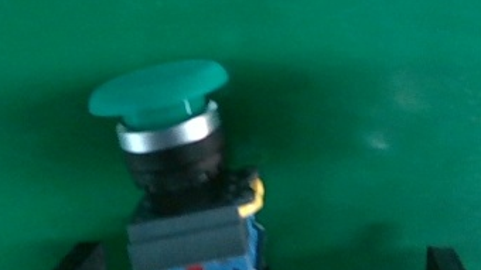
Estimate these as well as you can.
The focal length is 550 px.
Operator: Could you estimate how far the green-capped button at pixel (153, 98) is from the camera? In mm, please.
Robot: 153mm.
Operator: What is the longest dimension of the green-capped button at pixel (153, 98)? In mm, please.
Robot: I'd say 41mm.
